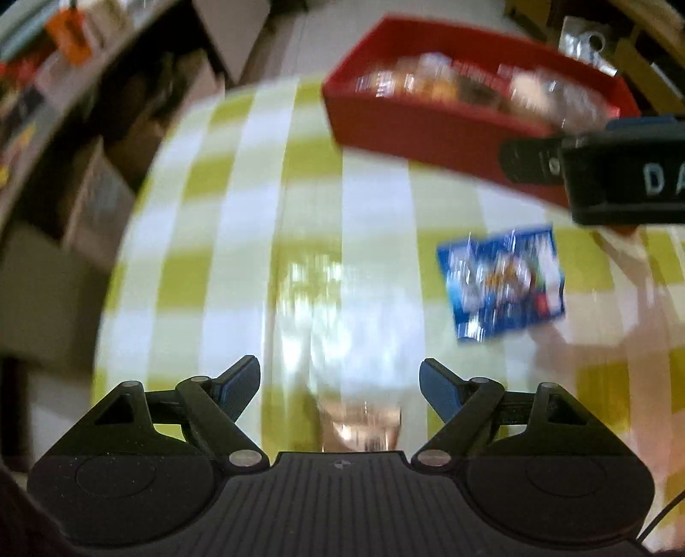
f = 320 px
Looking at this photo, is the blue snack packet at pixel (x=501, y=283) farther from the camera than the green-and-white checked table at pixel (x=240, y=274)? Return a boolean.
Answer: False
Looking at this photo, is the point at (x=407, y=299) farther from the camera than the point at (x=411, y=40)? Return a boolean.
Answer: False
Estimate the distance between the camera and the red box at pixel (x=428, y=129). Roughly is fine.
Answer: 208 millimeters.
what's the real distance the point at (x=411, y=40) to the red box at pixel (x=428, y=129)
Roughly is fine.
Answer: 187 millimeters.
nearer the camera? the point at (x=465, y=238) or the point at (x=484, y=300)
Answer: The point at (x=484, y=300).
